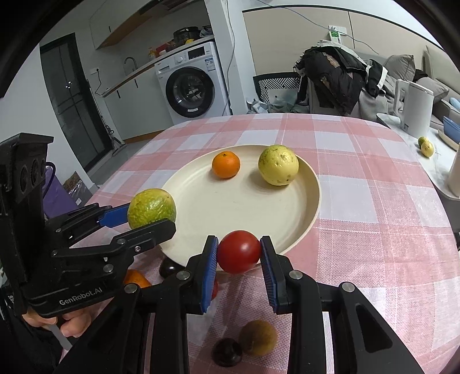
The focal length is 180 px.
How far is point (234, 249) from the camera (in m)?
0.109
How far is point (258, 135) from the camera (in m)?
0.344
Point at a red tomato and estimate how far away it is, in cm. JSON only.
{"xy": [238, 252], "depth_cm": 10.8}
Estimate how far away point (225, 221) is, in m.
0.198
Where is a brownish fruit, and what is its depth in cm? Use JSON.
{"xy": [258, 337], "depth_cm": 8.9}
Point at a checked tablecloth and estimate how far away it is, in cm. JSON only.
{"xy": [373, 230], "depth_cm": 14.6}
